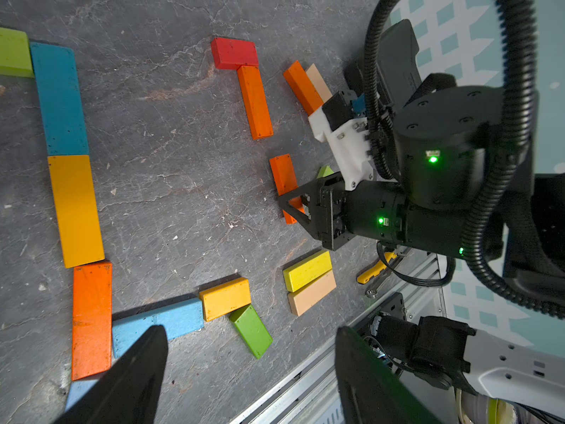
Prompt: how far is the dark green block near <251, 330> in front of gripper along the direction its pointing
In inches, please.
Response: 5.2 in

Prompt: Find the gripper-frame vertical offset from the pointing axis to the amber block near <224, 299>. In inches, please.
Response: down 5.0 in

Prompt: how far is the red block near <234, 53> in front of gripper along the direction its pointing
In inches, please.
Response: 11.5 in

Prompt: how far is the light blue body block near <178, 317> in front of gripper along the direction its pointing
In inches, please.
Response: 4.3 in

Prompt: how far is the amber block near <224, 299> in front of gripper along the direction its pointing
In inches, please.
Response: 5.4 in

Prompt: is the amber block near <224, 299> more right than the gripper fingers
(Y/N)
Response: N

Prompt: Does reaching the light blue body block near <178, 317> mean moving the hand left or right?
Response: left

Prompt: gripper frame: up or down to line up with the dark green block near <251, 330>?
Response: down

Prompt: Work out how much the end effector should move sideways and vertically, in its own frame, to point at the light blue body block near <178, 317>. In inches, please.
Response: left 2.9 in and down 4.7 in

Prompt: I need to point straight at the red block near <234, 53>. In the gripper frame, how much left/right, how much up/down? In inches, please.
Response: left 0.7 in and up 4.5 in

